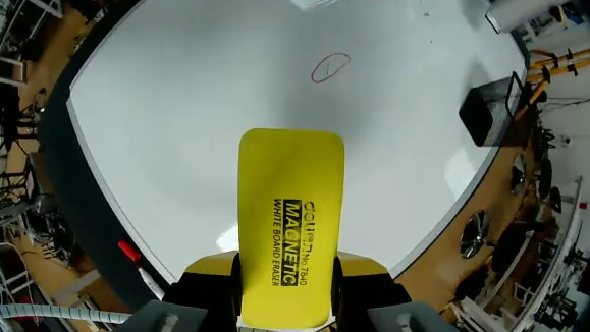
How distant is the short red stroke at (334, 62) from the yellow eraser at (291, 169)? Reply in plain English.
~198 mm
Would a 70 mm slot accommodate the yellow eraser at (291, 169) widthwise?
Yes
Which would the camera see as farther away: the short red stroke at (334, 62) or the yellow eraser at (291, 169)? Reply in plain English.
Farther: the short red stroke
